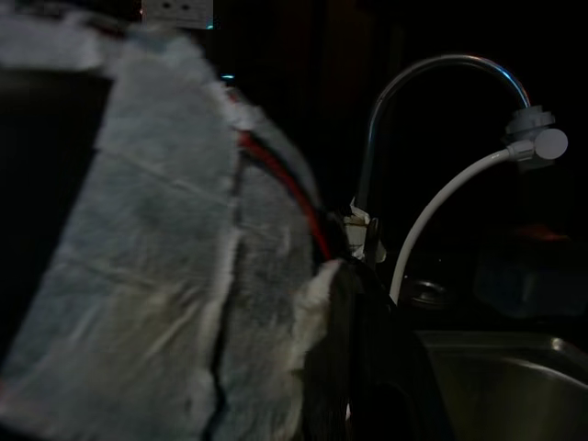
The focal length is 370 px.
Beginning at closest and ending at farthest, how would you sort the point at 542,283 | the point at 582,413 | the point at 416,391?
the point at 416,391 → the point at 582,413 → the point at 542,283

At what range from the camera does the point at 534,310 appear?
1.510 ft

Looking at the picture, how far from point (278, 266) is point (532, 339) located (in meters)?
0.494

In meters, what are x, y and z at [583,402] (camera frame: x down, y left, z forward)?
(0.197, -0.298, 0.377)

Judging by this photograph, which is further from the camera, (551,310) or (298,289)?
(551,310)

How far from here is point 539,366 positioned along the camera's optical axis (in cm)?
41.1

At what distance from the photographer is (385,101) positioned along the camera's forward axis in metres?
0.400

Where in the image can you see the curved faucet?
(444, 61)

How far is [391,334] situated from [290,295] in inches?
0.88

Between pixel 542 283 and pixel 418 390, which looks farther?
pixel 542 283

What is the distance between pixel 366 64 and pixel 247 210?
17.17 inches

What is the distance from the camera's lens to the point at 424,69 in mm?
378

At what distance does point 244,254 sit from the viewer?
6.5 cm

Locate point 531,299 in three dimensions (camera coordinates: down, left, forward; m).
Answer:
(0.111, -0.297, 0.456)

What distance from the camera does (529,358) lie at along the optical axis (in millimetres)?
421

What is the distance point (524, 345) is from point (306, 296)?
0.478 metres

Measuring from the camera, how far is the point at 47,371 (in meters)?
0.054

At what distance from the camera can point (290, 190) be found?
7.4 centimetres
